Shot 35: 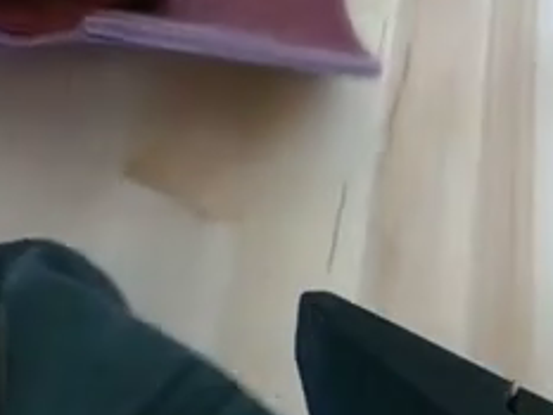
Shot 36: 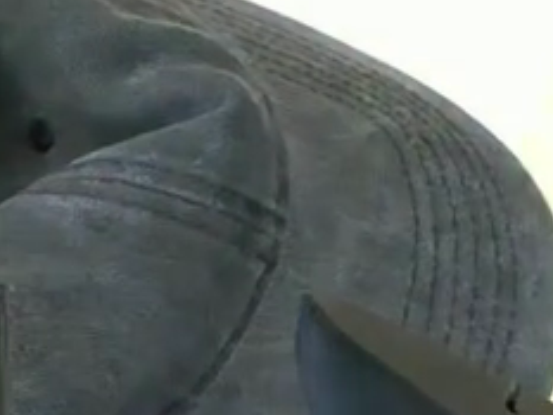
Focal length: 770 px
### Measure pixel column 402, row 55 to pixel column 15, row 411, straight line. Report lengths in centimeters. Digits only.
16.4

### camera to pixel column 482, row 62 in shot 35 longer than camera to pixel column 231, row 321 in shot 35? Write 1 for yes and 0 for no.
1

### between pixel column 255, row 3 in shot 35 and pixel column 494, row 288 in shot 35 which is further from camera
pixel column 494, row 288 in shot 35

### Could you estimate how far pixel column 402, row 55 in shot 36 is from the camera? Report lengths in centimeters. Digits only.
24.6

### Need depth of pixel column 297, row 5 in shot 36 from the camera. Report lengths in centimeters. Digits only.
23.8

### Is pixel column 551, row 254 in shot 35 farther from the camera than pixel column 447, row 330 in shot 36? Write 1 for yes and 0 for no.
1

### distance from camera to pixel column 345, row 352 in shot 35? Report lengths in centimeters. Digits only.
9.5

